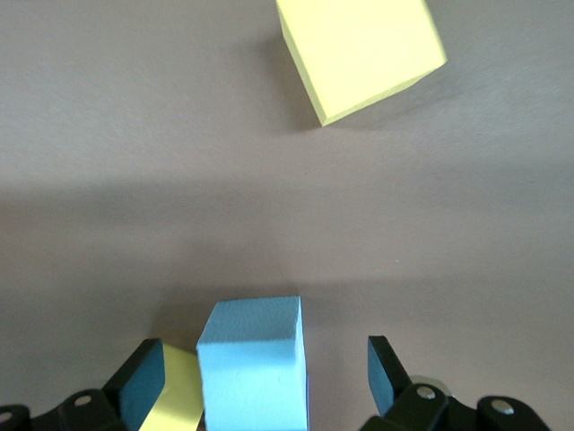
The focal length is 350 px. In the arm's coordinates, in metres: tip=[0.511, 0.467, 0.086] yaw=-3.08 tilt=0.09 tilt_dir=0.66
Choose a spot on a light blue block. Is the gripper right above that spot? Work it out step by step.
Light blue block: pixel (249, 346)
Where the gripper would land: (282, 281)
Offset right in the image ≈ -0.013 m
Offset up in the image ≈ -0.017 m
Image right, in the arm's axes = (cos(yaw), sin(yaw)) = (cos(-3.08), sin(-3.08)) = (-0.998, -0.062)
Image up, in the arm's axes = (-sin(yaw), cos(yaw)) = (0.062, -0.998)
Move = offset right · image right + offset up · image up = -0.013 · (-0.998, -0.062) + (-0.017) · (0.062, -0.998) = (0.012, 0.018) m
Goal = tip + move = (0.511, 0.467) + (0.012, 0.018) = (0.523, 0.485) m
Distance to move = √(0.012² + 0.018²) = 0.022 m
Lined up (within 0.02 m)? 0.022 ≥ 0.02, so no
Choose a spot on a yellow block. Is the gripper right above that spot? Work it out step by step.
Yellow block: pixel (360, 51)
Where the gripper would land: (282, 281)
Offset right in the image ≈ 0.043 m
Offset up in the image ≈ 0.136 m
Image right, in the arm's axes = (cos(yaw), sin(yaw)) = (cos(-3.08), sin(-3.08)) = (-0.998, -0.062)
Image up, in the arm's axes = (-sin(yaw), cos(yaw)) = (0.062, -0.998)
Move = offset right · image right + offset up · image up = 0.043 · (-0.998, -0.062) + 0.136 · (0.062, -0.998) = (-0.034, -0.138) m
Goal = tip + move = (0.511, 0.467) + (-0.034, -0.138) = (0.477, 0.329) m
Distance to move = √((-0.034)² + (-0.138)²) = 0.142 m
Lined up (within 0.02 m)? 0.142 ≥ 0.02, so no
